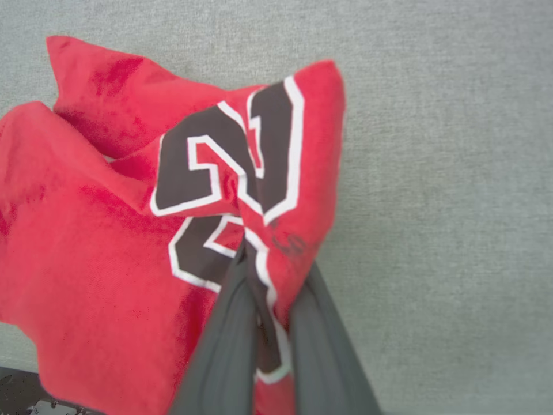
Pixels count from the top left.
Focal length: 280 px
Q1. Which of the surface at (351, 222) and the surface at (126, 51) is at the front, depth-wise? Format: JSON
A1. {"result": "surface at (351, 222)"}

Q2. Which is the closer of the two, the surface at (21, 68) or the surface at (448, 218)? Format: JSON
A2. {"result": "surface at (448, 218)"}

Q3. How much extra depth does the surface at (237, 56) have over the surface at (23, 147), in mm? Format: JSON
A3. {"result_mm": 32}

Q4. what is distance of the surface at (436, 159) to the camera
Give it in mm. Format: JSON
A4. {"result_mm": 158}

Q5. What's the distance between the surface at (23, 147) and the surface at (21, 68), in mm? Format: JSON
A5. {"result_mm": 108}

